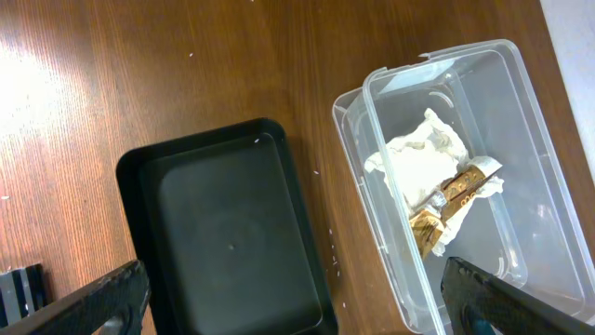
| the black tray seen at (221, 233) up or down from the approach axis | Down. |
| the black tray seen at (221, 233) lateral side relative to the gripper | Left. |
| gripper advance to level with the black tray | 0.22 metres. |
